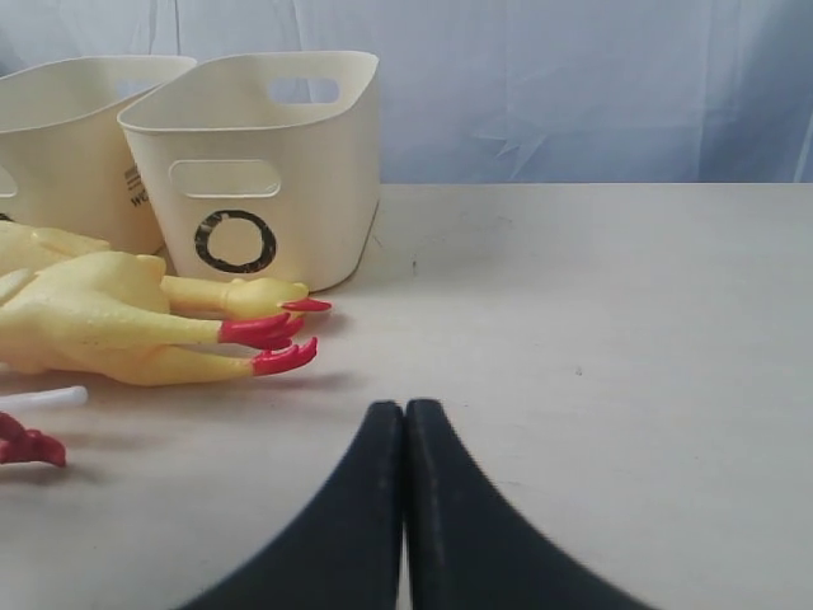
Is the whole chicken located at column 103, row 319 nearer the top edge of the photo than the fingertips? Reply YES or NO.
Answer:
YES.
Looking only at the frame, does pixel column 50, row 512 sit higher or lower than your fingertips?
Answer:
Pixel column 50, row 512 is lower in the frame.
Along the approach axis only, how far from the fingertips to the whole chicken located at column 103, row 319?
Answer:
24.5cm along the approach axis.
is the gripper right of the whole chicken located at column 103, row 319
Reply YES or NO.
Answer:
YES
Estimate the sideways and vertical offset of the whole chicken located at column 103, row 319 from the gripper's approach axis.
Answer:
You'd move 17.6cm to the left and 8.3cm down.
